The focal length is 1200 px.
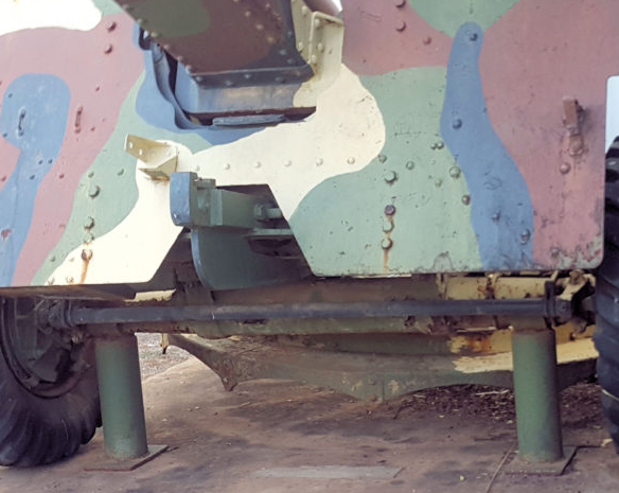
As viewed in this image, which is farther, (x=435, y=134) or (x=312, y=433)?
(x=312, y=433)

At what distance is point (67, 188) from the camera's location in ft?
12.2

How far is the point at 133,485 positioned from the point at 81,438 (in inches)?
21.8

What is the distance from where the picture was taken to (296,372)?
451 cm

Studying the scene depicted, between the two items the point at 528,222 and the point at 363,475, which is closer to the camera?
the point at 528,222

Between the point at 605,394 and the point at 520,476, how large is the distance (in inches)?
19.8

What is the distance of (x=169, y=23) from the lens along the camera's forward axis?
3.31 m

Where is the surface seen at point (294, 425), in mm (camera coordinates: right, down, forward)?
(-59, 695, 4731)

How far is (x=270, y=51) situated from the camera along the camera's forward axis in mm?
3532

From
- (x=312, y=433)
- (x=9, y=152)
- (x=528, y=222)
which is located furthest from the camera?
(x=312, y=433)

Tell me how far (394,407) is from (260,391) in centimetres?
69

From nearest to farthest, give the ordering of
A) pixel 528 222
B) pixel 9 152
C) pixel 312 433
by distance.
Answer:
1. pixel 528 222
2. pixel 9 152
3. pixel 312 433

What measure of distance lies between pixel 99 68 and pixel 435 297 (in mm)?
1289

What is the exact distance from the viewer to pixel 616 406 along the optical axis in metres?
3.31

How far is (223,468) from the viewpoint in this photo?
4143 mm

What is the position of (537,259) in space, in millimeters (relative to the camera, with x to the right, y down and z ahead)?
(615, 34, 3225)

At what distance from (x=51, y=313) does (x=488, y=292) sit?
148 cm

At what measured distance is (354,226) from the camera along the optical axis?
11.3 feet

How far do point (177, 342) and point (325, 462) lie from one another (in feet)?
3.18

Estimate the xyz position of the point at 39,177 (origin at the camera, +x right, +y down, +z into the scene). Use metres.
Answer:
(-0.84, -0.22, 3.77)

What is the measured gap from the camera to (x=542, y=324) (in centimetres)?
354

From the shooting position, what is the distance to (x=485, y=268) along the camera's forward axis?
10.7 feet

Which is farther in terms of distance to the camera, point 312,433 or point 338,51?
point 312,433
